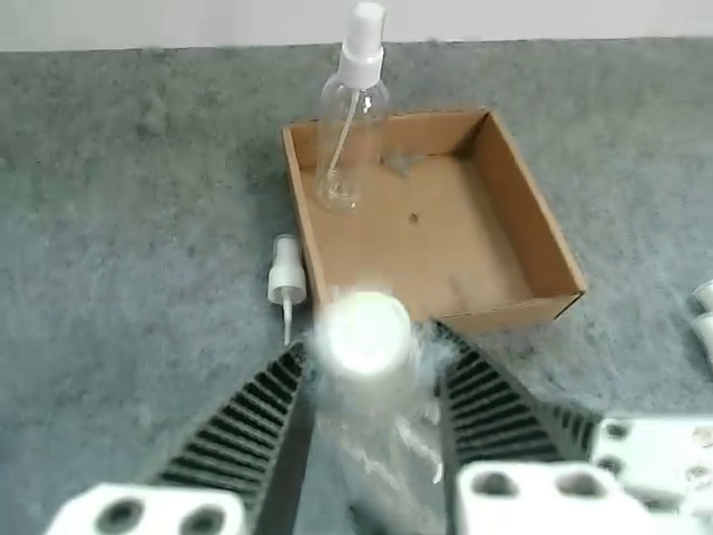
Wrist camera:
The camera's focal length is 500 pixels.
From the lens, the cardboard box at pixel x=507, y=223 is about 0.423 m away.
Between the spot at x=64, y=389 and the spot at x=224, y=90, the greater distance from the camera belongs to the spot at x=224, y=90.
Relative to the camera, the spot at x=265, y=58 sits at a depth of 0.498 m.
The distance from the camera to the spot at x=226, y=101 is 0.466 m.
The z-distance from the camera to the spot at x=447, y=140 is 0.449 m.
